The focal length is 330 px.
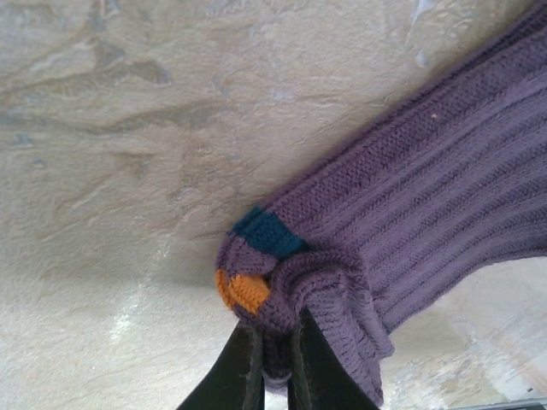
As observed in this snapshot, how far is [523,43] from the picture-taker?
8.2cm

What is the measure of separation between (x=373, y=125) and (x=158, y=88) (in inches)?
2.04

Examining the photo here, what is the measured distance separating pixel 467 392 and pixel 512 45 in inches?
11.55

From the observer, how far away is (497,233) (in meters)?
0.121

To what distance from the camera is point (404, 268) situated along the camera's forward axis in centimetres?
11.2

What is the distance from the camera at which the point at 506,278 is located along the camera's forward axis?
0.557 ft

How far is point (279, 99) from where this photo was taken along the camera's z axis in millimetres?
73

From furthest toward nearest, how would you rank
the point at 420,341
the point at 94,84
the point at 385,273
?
the point at 420,341, the point at 385,273, the point at 94,84

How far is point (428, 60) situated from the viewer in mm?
80

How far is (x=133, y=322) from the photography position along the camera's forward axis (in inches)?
3.80

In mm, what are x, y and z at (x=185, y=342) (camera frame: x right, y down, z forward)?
(-28, 46, 110)

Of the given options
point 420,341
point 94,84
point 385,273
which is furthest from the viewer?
point 420,341

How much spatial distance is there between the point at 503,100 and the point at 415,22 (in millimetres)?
33

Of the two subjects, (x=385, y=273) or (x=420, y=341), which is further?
(x=420, y=341)

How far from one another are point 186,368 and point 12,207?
0.081 m

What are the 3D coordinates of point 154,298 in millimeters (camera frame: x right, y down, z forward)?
(-33, 27, 94)

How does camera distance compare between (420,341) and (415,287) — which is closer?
(415,287)

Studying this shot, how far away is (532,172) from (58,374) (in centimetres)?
16.2

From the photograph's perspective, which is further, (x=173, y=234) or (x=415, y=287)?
(x=415, y=287)

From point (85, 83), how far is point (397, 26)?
65 mm

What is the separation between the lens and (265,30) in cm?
6.4

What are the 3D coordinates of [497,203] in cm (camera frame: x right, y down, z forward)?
(7.6, 0.0, 11.1)

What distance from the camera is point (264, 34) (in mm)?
65
